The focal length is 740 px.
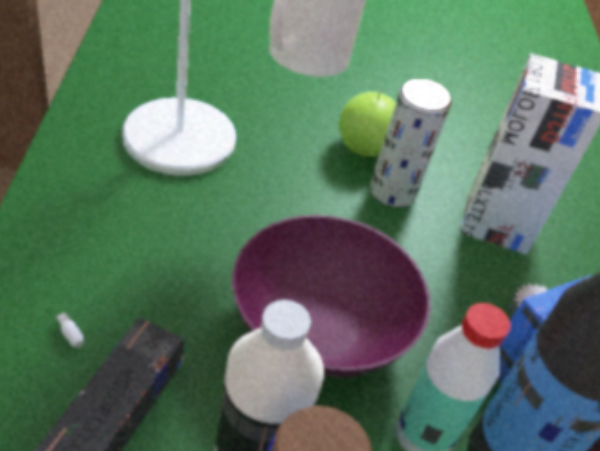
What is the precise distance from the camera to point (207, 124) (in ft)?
2.807

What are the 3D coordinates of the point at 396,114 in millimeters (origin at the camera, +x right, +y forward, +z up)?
(96, 756, 111)

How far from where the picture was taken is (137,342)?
60.2 cm

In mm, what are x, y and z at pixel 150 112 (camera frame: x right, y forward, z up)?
(-173, 856, 130)

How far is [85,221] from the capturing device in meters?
0.739

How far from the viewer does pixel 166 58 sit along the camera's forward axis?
96.1 centimetres

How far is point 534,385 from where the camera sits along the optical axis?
521 mm

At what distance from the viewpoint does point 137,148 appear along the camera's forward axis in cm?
80.8

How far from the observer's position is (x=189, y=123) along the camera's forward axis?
853 millimetres

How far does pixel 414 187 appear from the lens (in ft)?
2.641

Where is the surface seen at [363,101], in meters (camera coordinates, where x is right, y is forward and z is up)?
(0.071, 0.843, 0.138)

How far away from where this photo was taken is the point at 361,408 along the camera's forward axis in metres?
0.636
